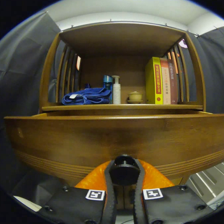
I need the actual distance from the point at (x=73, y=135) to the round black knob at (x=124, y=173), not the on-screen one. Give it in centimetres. Looks like 9.1 cm.
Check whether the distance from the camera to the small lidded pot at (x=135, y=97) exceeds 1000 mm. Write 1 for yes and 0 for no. 0
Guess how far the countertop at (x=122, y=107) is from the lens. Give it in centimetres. The depth is 29.5 cm.
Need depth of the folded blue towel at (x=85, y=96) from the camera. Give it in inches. Close to 15.7 in.
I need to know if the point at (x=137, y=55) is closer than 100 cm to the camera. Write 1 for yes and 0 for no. 1
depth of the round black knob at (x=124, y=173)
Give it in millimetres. About 99 mm.
